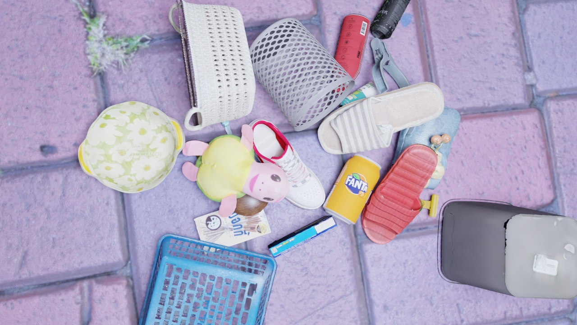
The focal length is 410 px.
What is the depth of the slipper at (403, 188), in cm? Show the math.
Opposite edges: (433, 150), (369, 238)
Physical size across the view ~ 22.9 cm
Size in pixels = sqrt((433 - 369)**2 + (238 - 150)**2) = 109 px
Depth = focal length * physical size / size in pixels = 410 * 22.9 / 109 = 86.1 cm
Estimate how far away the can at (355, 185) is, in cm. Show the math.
Opposite edges: (369, 158), (337, 218)
Physical size across the view ~ 14.7 cm
Size in pixels = sqrt((369 - 337)**2 + (218 - 158)**2) = 68 px
Depth = focal length * physical size / size in pixels = 410 * 14.7 / 68 = 88.6 cm
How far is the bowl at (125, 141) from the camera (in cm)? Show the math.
Opposite edges: (91, 124), (172, 168)
Physical size across the view ~ 19.5 cm
Size in pixels = sqrt((172 - 91)**2 + (168 - 124)**2) = 92 px
Depth = focal length * physical size / size in pixels = 410 * 19.5 / 92 = 86.9 cm
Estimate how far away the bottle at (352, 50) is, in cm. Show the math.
Opposite edges: (362, 15), (349, 75)
Physical size across the view ~ 13.8 cm
Size in pixels = sqrt((362 - 349)**2 + (75 - 15)**2) = 61 px
Depth = focal length * physical size / size in pixels = 410 * 13.8 / 61 = 92.8 cm
